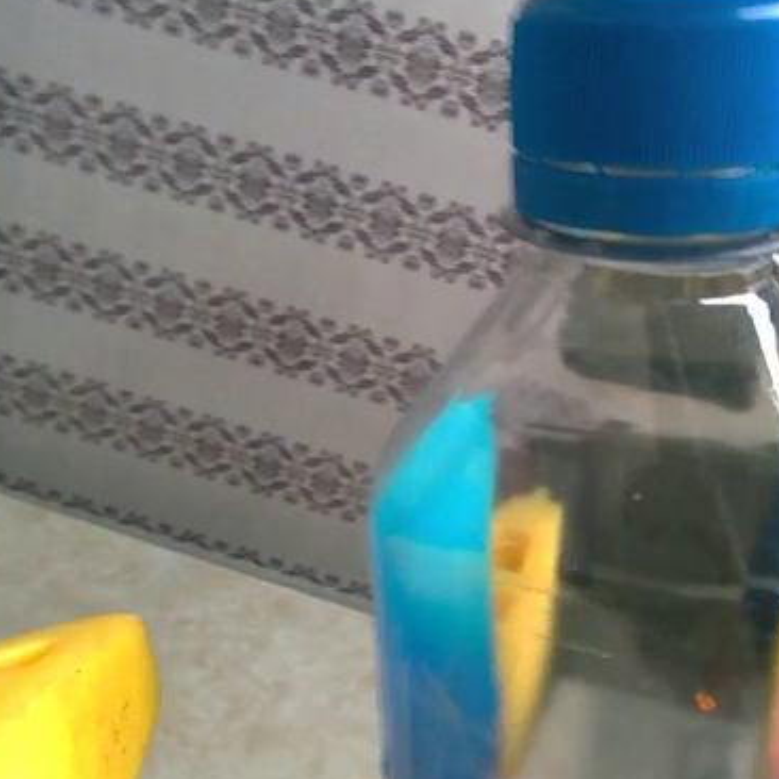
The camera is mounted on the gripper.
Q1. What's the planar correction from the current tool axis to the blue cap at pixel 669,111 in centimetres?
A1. 1.3 right, then 6.0 up

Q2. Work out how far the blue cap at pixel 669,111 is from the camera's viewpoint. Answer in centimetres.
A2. 6.9

